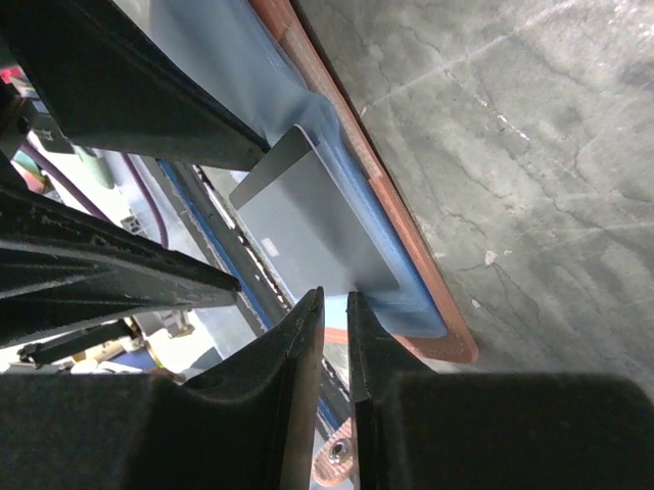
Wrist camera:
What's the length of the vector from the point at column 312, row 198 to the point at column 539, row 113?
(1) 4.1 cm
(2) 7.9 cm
(2)
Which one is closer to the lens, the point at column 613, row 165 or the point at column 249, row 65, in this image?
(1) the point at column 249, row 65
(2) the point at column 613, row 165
(2)
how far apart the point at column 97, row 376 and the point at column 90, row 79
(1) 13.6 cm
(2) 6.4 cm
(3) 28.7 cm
(1)
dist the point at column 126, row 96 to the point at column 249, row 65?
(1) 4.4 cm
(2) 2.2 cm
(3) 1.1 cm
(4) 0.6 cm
(1)
